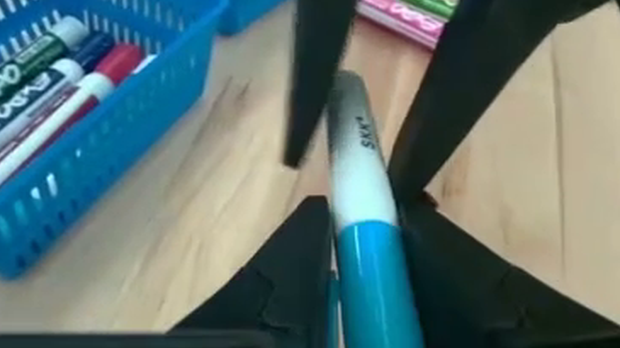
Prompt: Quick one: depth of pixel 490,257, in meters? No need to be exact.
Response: It's 0.08 m away.

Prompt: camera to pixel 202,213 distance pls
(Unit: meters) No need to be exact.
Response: Around 0.24 m.

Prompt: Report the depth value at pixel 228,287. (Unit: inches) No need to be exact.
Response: Around 3 in.

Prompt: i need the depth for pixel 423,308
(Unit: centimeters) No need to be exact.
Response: Roughly 8 cm.

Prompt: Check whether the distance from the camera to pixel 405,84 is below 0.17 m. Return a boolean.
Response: False

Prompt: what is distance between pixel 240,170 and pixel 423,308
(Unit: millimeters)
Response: Just about 182 mm.

